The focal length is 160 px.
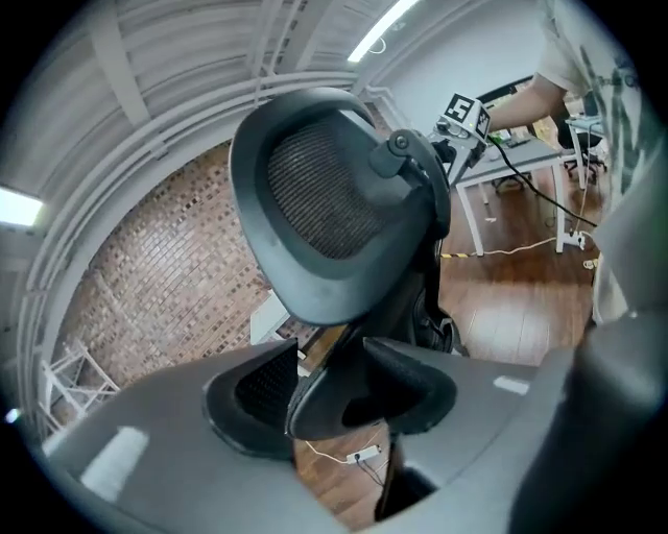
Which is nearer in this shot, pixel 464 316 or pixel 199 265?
pixel 464 316

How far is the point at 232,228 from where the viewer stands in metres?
1.351

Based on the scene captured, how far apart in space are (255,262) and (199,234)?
0.607m

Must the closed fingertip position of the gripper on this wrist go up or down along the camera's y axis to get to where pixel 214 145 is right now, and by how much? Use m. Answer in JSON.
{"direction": "up", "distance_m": 1.330}

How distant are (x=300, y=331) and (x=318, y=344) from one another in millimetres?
278

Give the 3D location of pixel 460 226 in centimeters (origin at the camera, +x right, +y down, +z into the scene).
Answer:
(155.1, -46.3, 159.1)

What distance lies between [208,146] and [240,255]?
126.5 cm

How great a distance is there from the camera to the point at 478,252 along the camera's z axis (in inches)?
44.50

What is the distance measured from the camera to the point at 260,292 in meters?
1.484

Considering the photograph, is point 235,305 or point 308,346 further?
point 308,346

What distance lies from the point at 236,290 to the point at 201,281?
344mm

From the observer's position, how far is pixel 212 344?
4.050ft

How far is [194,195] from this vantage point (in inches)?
45.67

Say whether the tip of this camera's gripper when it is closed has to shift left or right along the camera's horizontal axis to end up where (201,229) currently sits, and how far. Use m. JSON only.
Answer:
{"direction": "left", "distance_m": 1.253}

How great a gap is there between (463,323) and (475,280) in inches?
16.12

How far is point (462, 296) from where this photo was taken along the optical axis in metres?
1.008

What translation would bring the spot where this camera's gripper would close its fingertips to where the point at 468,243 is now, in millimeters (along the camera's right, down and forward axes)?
(1383, -272, 1224)

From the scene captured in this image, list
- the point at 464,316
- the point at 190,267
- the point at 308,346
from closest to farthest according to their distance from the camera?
the point at 464,316 < the point at 190,267 < the point at 308,346

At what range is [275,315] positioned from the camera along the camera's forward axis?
3.575 feet

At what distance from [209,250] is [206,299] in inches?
18.37

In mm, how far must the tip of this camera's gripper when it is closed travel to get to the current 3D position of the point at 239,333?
1708

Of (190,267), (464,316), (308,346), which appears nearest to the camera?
(464,316)

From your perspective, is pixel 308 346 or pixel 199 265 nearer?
pixel 199 265

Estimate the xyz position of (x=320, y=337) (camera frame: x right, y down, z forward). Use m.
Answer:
(-0.154, 0.873, 1.776)

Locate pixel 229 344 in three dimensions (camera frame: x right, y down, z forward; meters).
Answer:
(-1.057, 0.812, 1.315)

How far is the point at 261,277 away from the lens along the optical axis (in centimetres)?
148.9

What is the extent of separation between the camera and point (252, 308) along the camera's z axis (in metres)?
1.441
